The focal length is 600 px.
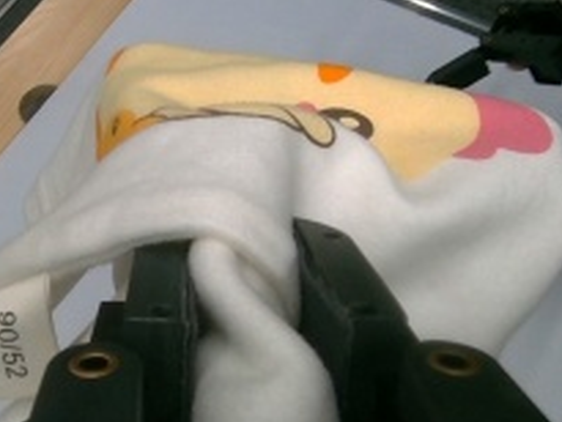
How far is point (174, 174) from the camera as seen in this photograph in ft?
0.355

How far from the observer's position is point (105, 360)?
69 millimetres

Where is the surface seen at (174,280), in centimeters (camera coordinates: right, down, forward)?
(-1.6, 1.0, 8.5)

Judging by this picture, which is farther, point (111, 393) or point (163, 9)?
point (163, 9)

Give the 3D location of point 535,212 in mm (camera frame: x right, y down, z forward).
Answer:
(54, 1, 140)

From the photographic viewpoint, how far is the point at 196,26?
22.41 inches

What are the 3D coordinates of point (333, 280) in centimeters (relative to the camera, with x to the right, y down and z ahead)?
(0.7, 1.0, 8.8)

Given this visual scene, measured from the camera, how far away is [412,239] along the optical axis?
0.427 feet

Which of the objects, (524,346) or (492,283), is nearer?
(492,283)

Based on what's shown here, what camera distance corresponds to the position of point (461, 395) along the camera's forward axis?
0.069 meters

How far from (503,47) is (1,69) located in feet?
1.447

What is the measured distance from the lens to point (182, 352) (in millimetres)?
75

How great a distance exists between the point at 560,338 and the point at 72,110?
433mm

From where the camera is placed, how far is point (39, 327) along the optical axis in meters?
0.112

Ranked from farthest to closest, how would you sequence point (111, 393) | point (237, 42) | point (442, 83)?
point (237, 42) > point (442, 83) > point (111, 393)

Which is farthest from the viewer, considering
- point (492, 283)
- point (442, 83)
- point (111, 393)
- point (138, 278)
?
point (442, 83)

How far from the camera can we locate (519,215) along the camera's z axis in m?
0.139

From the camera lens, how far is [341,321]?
0.081 meters

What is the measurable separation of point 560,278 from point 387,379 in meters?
0.449

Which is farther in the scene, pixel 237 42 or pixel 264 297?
pixel 237 42

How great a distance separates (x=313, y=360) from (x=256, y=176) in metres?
0.039

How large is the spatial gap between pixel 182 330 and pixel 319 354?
0.078ft
